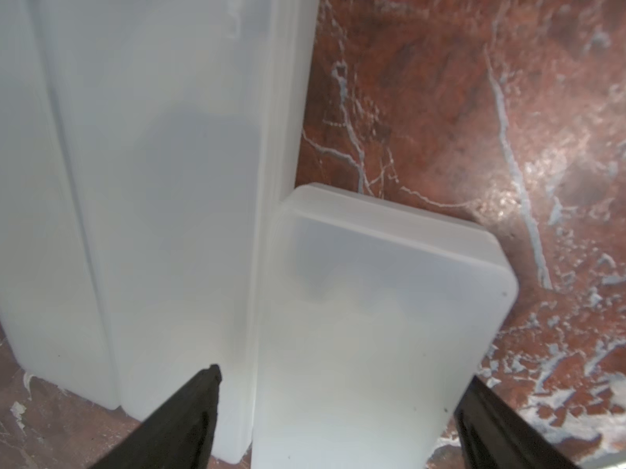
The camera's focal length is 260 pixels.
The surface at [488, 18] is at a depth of 2.5 inches.
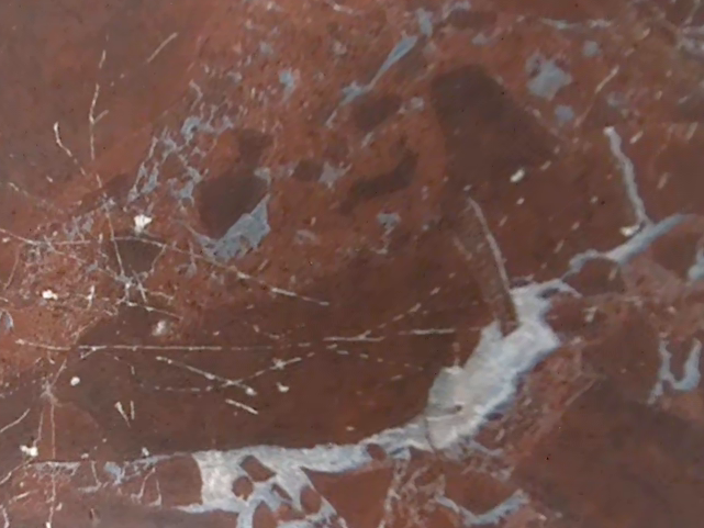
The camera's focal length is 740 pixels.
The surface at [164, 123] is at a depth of 7.2 inches.
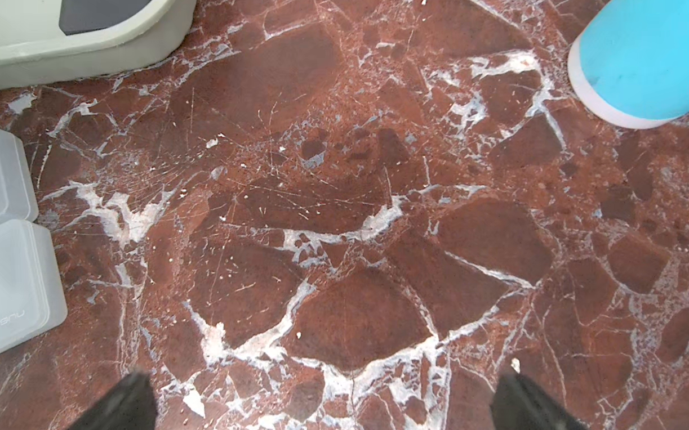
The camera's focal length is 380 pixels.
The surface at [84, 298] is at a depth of 10.0 inches.
